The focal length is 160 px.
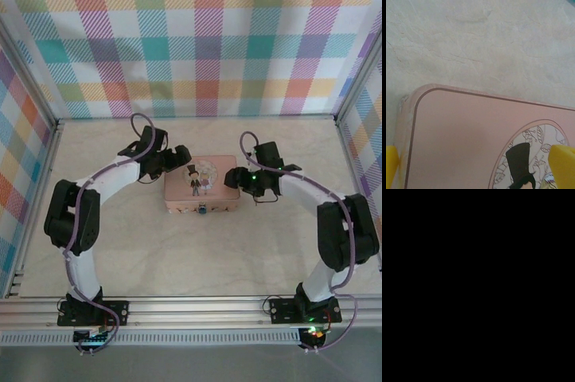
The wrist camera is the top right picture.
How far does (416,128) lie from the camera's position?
8.7 cm

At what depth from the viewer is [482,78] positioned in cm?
21.7

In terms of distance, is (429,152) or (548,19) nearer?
(429,152)

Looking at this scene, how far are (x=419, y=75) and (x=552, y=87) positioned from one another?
9.91 inches

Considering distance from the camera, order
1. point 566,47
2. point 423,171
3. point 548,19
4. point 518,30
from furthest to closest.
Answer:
point 566,47
point 548,19
point 518,30
point 423,171

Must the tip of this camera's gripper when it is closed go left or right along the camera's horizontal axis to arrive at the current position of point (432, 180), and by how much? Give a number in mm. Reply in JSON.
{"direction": "left", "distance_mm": 24}

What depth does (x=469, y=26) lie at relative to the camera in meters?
0.208

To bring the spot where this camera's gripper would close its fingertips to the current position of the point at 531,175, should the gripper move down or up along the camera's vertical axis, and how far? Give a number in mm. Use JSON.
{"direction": "down", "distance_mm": 36}

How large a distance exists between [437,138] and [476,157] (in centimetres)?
3.3

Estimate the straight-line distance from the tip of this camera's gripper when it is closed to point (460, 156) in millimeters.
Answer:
14

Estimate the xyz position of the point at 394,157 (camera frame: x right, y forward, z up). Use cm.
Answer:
(-5.0, 8.7, -3.7)

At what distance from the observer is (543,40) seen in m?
0.299

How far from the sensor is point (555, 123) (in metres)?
0.160

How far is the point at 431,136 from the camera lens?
92 mm

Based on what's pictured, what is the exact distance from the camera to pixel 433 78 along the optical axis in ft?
0.585

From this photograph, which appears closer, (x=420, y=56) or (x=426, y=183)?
(x=426, y=183)

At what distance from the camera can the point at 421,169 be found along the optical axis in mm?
87

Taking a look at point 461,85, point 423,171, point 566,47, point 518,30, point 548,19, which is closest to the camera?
point 423,171

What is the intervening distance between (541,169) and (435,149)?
10.6cm

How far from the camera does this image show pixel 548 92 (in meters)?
0.302

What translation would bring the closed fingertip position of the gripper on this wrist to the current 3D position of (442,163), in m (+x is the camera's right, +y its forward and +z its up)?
(-0.019, 0.002, -0.008)

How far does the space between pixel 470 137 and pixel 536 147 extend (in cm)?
7.1

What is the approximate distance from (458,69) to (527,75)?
0.131 meters

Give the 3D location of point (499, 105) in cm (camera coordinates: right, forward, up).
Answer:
(1.5, 12.1, -0.8)

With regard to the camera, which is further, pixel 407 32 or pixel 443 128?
pixel 407 32

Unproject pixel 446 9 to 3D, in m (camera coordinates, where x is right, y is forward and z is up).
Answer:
(-0.043, 0.190, 0.107)

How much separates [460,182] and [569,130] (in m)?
0.135
